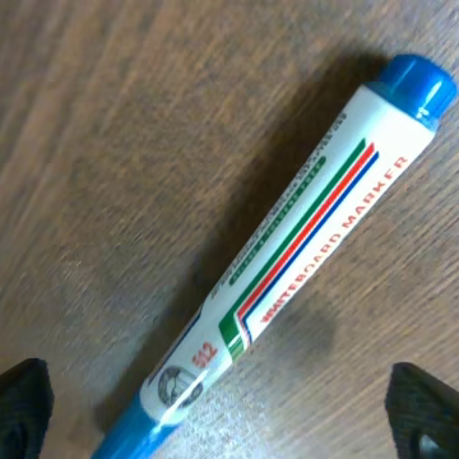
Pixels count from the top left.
How much up or down, in end-effector terms, separates the jaws' aim from the blue-capped marker (centimeters)? Say it as you would aloud. Answer: up by six centimetres
Please tell me the depth of the blue-capped marker as seen from the camera. [centimeters] Say it as you would aloud. Answer: seven centimetres
how far is the blue-capped marker off the gripper centerline, left or right (centimeters)? Say it as you would aloud. Answer: right by three centimetres
